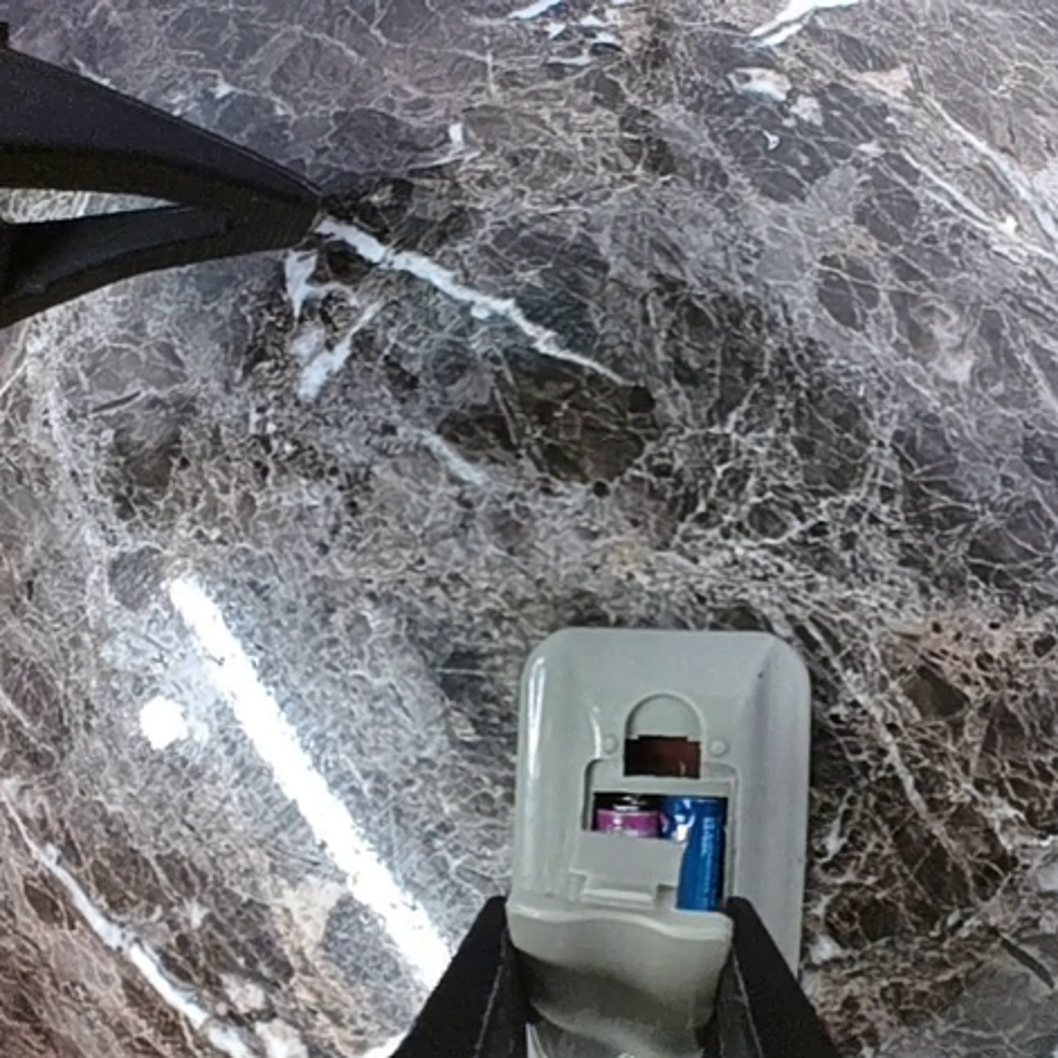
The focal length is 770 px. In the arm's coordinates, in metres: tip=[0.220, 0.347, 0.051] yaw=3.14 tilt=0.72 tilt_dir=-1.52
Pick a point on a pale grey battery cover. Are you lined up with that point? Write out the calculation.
Pale grey battery cover: pixel (607, 944)
Spot straight below the gripper: (619, 931)
Error right in the image ≈ -0.001 m
Error up in the image ≈ 0.001 m
Image right, in the arm's axes = (cos(yaw), sin(yaw)) = (cos(3.14), sin(3.14)) = (-1.000, 0.002)
Image up, in the arm's axes = (-sin(yaw), cos(yaw)) = (-0.002, -1.000)
Move = error right × image right + error up × image up = -0.001 × (-1.000, 0.002) + 0.001 × (-0.002, -1.000) = (0.001, -0.001) m
Target = tip + move = (0.220, 0.347) + (0.001, -0.001) = (0.221, 0.346) m
Distance to move = √(0.001² + (-0.001)²) = 0.001 m
Lined up (within 0.02 m)? 0.001 < 0.02, so yes
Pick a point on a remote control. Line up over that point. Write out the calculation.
Remote control: pixel (661, 708)
Spot straight below the gripper: (619, 931)
Error right in the image ≈ 0.006 m
Error up in the image ≈ 0.032 m
Image right, in the arm's axes = (cos(yaw), sin(yaw)) = (cos(3.14), sin(3.14)) = (-1.000, 0.002)
Image up, in the arm's axes = (-sin(yaw), cos(yaw)) = (-0.002, -1.000)
Move = error right × image right + error up × image up = 0.006 × (-1.000, 0.002) + 0.032 × (-0.002, -1.000) = (-0.006, -0.032) m
Target = tip + move = (0.220, 0.347) + (-0.006, -0.032) = (0.214, 0.315) m
Distance to move = √((-0.006)² + (-0.032)²) = 0.033 m
Lined up before moving (within 0.02 m)? 0.033 ≥ 0.02, so no
